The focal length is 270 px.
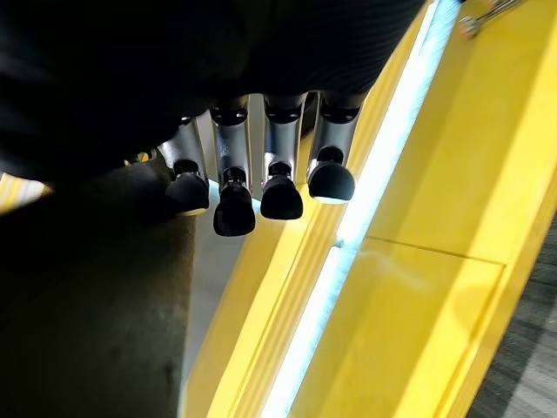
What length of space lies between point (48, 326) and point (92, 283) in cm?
1.2

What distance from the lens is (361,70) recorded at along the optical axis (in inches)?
2.78

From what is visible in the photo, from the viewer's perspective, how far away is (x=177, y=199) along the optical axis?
0.347 feet

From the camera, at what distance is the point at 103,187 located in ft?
0.243

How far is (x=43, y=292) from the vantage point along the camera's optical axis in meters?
0.048

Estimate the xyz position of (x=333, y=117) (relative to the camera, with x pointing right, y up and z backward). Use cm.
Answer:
(2.8, 4.3, -11.3)

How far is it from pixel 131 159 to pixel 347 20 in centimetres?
6.7

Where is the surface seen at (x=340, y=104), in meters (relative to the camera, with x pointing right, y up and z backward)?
(0.029, 0.045, -0.105)

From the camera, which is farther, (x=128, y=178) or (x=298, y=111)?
(x=298, y=111)

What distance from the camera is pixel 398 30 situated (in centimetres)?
6.5

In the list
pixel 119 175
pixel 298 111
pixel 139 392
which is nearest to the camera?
pixel 139 392

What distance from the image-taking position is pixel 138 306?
2.60 inches

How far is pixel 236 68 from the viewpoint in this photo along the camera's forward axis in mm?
61

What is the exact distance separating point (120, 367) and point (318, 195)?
96 mm

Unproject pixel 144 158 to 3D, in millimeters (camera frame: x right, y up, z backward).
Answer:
(-47, 25, -108)

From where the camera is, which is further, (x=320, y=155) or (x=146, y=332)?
(x=320, y=155)

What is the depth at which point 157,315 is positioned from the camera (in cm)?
7.0

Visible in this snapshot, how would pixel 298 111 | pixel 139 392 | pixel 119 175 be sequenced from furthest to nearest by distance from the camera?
pixel 298 111, pixel 119 175, pixel 139 392

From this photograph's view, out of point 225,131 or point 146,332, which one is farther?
point 225,131

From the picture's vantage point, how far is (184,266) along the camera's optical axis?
0.090 meters

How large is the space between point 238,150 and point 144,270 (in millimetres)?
77
